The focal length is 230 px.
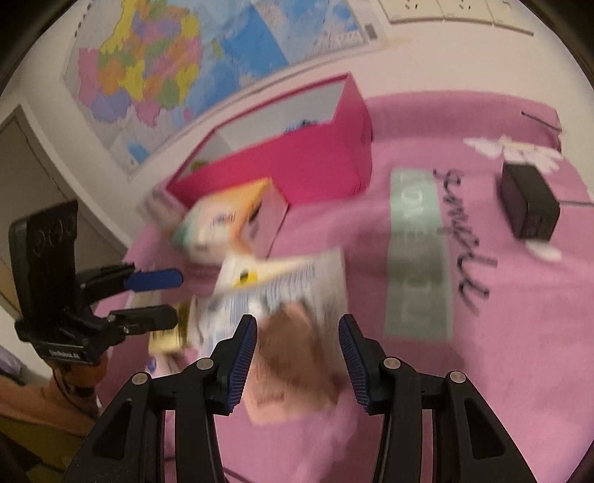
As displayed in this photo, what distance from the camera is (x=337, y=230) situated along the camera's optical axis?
21.5 centimetres

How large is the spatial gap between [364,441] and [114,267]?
0.26 metres

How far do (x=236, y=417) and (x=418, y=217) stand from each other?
0.22 meters

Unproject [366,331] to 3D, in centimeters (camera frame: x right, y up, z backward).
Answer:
(4.6, -4.8, -14.6)

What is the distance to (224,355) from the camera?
0.274 feet

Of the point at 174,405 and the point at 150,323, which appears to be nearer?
the point at 174,405

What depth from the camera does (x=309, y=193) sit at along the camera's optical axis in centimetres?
24.7

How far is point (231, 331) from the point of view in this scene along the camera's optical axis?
0.547ft

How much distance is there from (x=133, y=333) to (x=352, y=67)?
41.5cm

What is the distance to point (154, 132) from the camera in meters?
0.46

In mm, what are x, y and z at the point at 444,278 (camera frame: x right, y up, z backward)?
(103, -12, -138)

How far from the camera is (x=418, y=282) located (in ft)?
0.48

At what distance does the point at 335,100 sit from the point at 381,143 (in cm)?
10.0

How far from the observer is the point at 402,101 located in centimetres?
25.2

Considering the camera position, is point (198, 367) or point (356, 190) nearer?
point (198, 367)

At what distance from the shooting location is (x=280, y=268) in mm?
198

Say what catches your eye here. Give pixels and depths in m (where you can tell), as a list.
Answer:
- tissue pack [230, 220]: 0.209 m
- pink box [297, 164]: 0.213 m
- mint printed strip [417, 252]: 0.161 m
- map [186, 63]
- clear printed pouch [281, 282]
- black power adapter [529, 208]

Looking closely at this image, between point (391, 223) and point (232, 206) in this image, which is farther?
point (232, 206)
